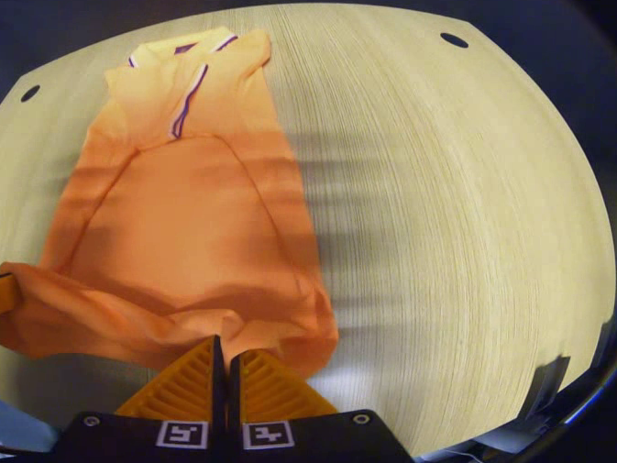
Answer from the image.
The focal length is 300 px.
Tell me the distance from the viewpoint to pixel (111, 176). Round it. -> 23 cm
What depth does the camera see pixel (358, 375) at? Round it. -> 19 cm
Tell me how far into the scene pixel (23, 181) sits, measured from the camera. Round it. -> 25 cm
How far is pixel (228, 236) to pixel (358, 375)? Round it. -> 15 cm
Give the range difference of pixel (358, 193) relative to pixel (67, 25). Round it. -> -6 cm
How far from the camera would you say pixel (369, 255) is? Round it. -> 23 cm
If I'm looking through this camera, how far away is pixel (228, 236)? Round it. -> 22 cm
